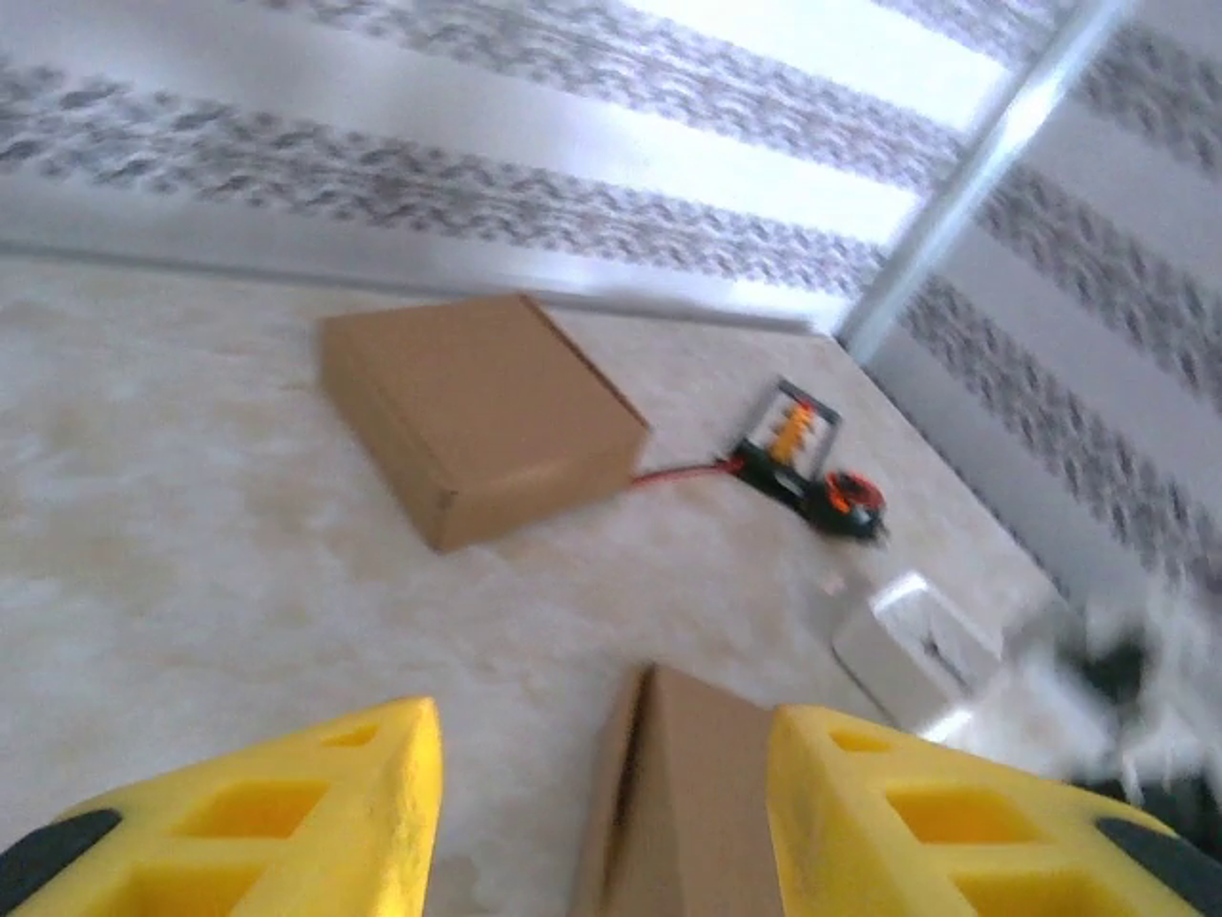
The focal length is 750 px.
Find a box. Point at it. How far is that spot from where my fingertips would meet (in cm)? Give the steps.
Where the fingertips would meet: pixel (604, 739), depth ~ 9.4 cm
Box: pixel (489, 425), depth ~ 43.6 cm
Ahead = object depth - fingertip depth = 43.6 - 9.4 = 34.2 cm
Right of the fingertips ~ -6.4 cm
Down from the fingertips ~ -5.7 cm
Straight-line distance = sqrt(ahead**2 + right**2 + down**2) = sqrt(34.2**2 + (-6.4)**2 + (-5.7)**2) = 35.3 cm
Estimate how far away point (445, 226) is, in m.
0.608
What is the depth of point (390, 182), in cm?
56.5
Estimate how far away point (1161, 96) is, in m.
0.649
